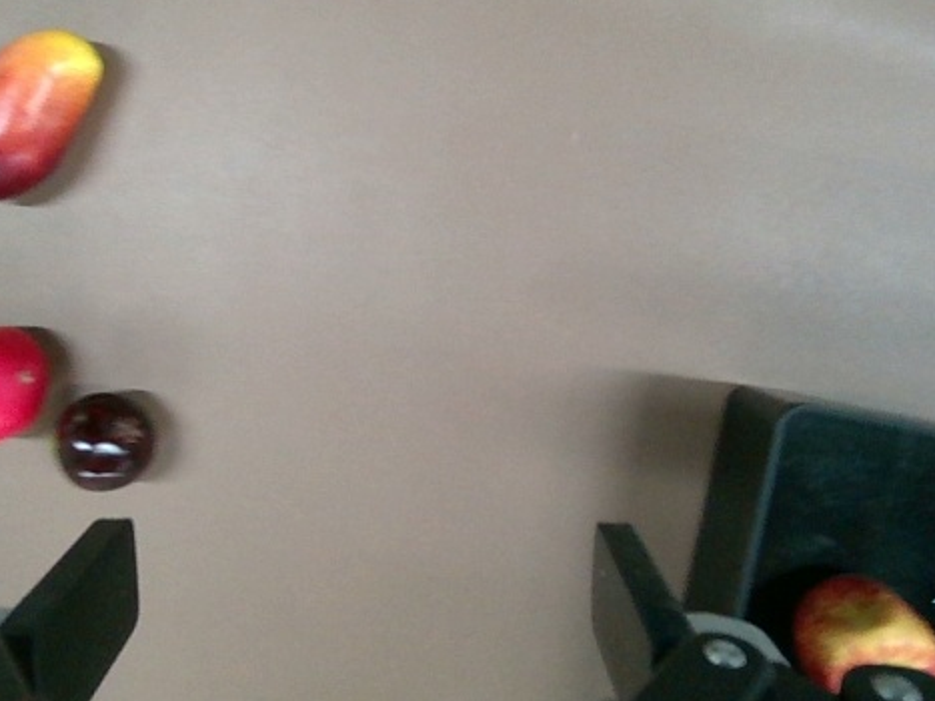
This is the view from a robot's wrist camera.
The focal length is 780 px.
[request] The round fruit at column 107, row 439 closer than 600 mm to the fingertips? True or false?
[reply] True.
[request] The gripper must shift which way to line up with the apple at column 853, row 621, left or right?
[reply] In this image, the apple at column 853, row 621 sits on the gripper's right.
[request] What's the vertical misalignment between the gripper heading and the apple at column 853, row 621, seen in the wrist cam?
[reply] The TCP, moving up or down in the tool frame to center on the apple at column 853, row 621, needs to go 156 mm down.
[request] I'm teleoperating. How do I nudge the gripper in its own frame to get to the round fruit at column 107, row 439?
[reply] The TCP reaches the round fruit at column 107, row 439 after a tool-frame translation of 175 mm left, 67 mm down and 297 mm forward.
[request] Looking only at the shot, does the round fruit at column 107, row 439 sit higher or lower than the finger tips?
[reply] In the shot, the round fruit at column 107, row 439 appears higher than the finger tips.
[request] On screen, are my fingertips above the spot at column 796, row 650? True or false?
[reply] True.
